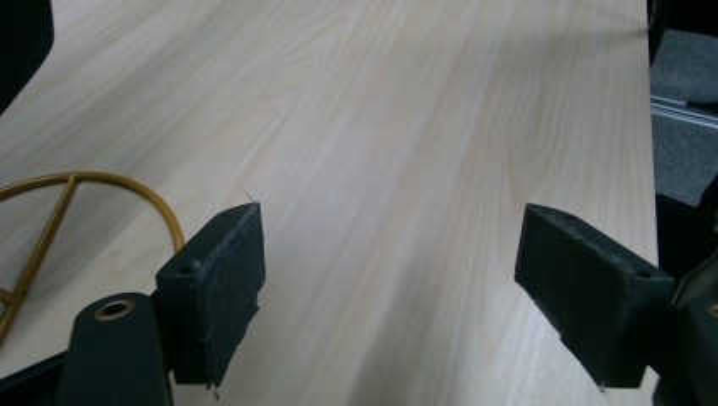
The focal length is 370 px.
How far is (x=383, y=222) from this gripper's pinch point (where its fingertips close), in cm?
8.5

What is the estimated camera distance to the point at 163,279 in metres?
0.067

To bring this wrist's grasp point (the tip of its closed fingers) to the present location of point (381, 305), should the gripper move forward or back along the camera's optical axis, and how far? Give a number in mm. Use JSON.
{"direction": "forward", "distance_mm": 59}

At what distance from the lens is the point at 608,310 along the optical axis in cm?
7.1

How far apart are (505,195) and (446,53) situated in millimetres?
136

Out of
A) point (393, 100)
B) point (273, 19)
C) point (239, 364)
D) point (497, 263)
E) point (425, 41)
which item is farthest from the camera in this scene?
point (273, 19)

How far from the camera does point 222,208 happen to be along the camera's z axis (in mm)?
205

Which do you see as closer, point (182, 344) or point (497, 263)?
point (182, 344)

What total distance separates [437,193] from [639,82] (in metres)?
0.183

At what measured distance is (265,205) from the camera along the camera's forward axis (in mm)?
207

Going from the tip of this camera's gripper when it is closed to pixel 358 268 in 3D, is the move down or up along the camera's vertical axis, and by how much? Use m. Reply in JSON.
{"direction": "down", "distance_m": 0.025}

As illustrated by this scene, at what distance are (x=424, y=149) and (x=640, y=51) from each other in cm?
20.2

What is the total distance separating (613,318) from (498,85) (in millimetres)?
224

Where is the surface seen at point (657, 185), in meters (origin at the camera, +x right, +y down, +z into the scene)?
(0.849, -0.052, 1.036)

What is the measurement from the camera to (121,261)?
0.188m

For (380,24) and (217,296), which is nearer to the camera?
(217,296)

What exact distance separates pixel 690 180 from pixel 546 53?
3.640 ft

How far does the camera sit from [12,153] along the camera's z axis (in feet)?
0.763

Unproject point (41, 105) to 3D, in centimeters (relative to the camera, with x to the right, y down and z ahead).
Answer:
(-22.5, -6.9, 25.8)

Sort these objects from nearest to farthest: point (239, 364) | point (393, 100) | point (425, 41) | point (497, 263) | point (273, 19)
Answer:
1. point (239, 364)
2. point (497, 263)
3. point (393, 100)
4. point (425, 41)
5. point (273, 19)

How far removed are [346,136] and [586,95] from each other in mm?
170

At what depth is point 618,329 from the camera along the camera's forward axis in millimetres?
69

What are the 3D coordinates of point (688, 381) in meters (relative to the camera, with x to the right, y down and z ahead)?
(0.054, 0.029, 0.060)

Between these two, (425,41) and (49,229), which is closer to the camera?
(49,229)

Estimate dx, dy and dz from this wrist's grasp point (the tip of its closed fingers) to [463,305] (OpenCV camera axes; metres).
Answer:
(0.039, 0.040, 0.059)

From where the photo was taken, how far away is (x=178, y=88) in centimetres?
26.5

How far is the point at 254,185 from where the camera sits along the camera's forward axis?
215 millimetres
